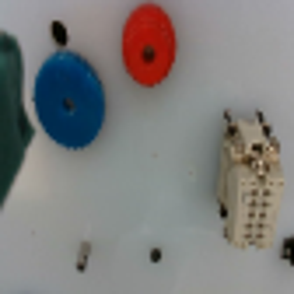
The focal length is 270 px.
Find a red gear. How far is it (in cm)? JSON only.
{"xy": [148, 40], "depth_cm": 26.5}
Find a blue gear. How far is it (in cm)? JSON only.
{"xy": [71, 99], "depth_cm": 31.9}
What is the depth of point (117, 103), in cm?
32.5
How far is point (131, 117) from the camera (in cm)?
32.9
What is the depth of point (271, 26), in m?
0.28
